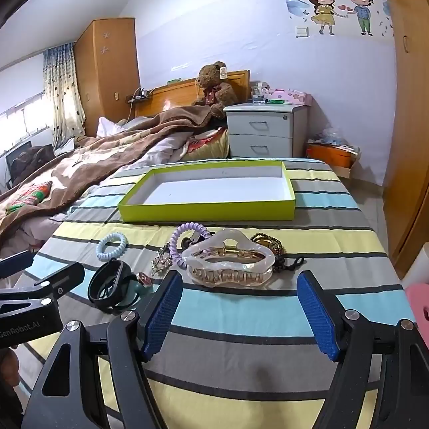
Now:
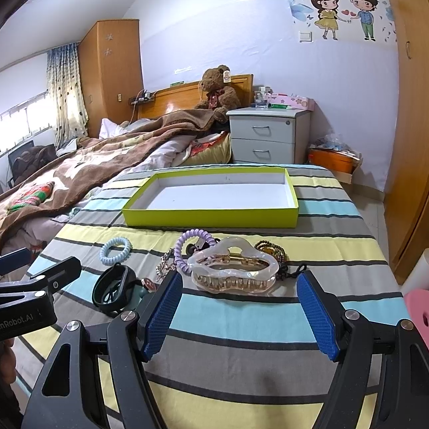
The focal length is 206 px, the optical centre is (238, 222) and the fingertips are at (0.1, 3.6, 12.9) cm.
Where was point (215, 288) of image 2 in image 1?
[210, 281]
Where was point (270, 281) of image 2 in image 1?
[267, 274]
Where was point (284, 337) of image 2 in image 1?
[282, 331]
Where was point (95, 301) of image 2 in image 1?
[91, 296]
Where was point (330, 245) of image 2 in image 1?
[328, 237]
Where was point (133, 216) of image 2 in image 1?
[129, 212]
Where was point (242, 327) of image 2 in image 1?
[239, 321]
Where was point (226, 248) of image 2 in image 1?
[221, 241]
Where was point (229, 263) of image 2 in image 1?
[224, 256]
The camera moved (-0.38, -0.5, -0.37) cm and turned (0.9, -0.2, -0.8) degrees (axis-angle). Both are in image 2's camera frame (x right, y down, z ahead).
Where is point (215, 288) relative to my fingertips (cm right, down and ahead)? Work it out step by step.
In image 1: (210, 281)
Lens distortion: small
Without the rotation = (210, 281) rotated by (-0.9, 0.2, 0.8) degrees = (210, 284)
Disparity in x = 210 - 215 = -5 px, too small to triangulate
Depth by eye ~ 20.2 cm
Right of the camera ~ -2.4 cm
Down from the camera ~ 6.8 cm
From the fingertips = (right, down, depth) - fingertips = (-2.4, 6.8, 20.2) - (0.1, 3.6, 12.9) = (-2.5, 3.2, 7.3) cm
Is that point where the fingertips would close? no
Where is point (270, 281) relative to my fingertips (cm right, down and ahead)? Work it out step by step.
In image 1: (267, 274)
Lens distortion: small
Without the rotation = (267, 274) rotated by (-0.9, 0.2, 0.8) degrees = (267, 278)
Disparity in x = 267 - 270 = -3 px, too small to triangulate
Depth by eye ~ 20.1 cm
Right of the camera ~ 3.3 cm
Down from the camera ~ 6.0 cm
From the fingertips = (right, down, depth) - fingertips = (3.3, 6.0, 20.1) - (0.1, 3.6, 12.9) = (3.2, 2.4, 7.2) cm
Is that point where the fingertips would close? no
